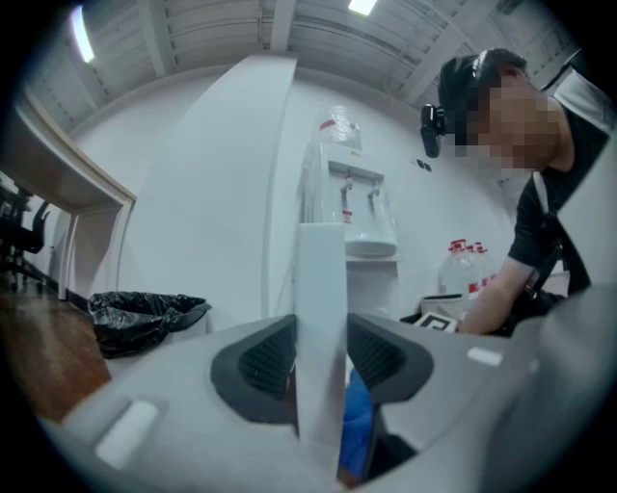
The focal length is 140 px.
the point at [288, 278] / the point at [308, 371] distance (centimeters) = 60.0
spatial distance the point at [350, 207] to the point at [433, 248] (centimeters) = 99.9
camera-nearest of the point at [350, 207] and the point at [412, 159] = point at [350, 207]
